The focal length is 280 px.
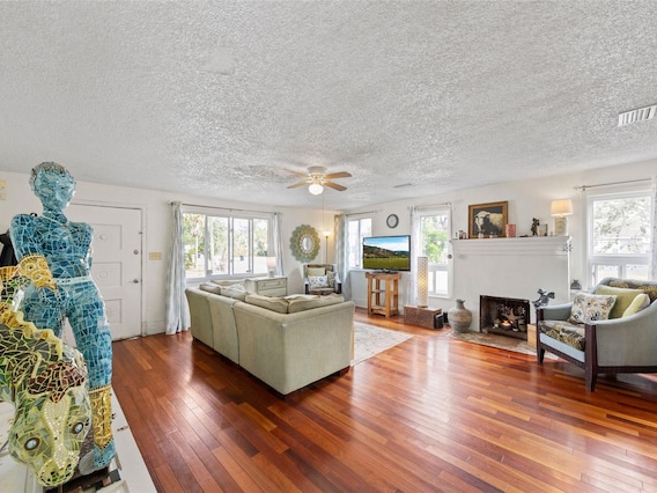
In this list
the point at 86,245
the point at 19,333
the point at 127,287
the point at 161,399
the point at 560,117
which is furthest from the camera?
the point at 127,287

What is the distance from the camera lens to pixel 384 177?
387 cm

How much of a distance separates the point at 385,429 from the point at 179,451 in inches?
55.0

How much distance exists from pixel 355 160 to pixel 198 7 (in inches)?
82.3

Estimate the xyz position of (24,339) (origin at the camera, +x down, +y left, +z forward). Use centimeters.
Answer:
(22, 72, 71)

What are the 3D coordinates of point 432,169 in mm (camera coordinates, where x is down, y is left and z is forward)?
(-957, -1305, 3484)

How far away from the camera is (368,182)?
162 inches

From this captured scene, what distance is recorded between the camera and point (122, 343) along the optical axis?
422 cm

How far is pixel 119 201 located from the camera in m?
4.41

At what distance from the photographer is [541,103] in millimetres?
1891

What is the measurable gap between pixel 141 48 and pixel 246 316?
2241mm

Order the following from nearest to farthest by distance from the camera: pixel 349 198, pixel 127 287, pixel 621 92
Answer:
pixel 621 92 < pixel 127 287 < pixel 349 198

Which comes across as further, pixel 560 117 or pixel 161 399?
pixel 161 399

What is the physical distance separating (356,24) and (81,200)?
4565 millimetres

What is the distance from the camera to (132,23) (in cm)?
127

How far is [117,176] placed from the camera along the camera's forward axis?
3827 mm

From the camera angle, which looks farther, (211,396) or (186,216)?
(186,216)

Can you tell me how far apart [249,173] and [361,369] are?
2.69m

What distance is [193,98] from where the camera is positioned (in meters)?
1.89

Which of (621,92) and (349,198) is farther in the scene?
(349,198)

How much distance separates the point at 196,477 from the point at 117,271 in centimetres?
376

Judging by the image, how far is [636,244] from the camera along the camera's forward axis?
3269 mm

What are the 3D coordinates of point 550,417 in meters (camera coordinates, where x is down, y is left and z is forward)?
(1.33, -1.73, 2.13)
